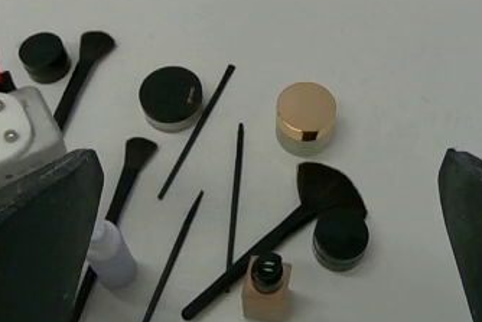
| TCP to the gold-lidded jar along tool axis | 23.3 centimeters |
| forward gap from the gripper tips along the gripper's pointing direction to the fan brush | 17.6 centimeters |
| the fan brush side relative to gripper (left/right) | Right |
